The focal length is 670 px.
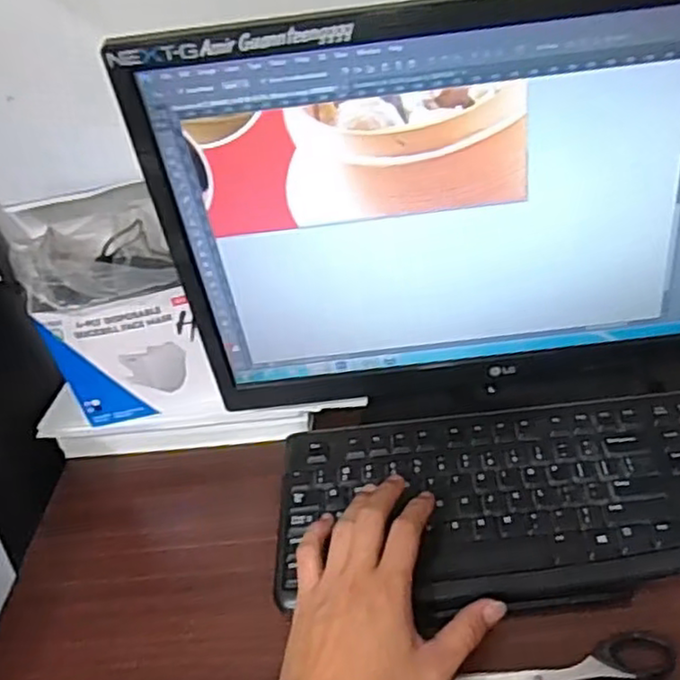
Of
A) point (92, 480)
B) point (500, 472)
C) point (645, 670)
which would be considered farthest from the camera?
point (92, 480)

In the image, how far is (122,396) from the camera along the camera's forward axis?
0.581m

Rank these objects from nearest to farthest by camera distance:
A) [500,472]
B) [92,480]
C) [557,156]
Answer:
1. [557,156]
2. [500,472]
3. [92,480]

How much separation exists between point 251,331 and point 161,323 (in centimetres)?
8.2

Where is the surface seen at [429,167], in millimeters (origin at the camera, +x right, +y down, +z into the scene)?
(57, -109, 421)

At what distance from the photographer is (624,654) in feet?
1.320

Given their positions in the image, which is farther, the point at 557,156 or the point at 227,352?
the point at 227,352

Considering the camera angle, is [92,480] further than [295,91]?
Yes

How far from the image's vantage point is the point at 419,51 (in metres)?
0.383

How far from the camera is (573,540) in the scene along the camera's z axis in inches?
18.06

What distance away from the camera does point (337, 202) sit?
17.25 inches

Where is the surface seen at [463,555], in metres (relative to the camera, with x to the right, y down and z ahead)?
(0.088, 0.154, 0.468)

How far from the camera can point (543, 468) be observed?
500 millimetres

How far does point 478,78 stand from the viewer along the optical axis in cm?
38.8

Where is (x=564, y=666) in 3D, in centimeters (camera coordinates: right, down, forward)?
(14.3, 20.8, 41.1)

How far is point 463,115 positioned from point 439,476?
0.871 ft

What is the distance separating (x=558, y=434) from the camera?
51.9cm

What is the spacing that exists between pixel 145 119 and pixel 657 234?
1.116 ft

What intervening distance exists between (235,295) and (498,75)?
22.8 cm

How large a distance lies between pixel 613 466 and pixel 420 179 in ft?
0.858

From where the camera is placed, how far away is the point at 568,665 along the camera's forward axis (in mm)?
411

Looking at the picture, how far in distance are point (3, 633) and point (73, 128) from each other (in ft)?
1.210

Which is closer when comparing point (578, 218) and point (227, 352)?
point (578, 218)
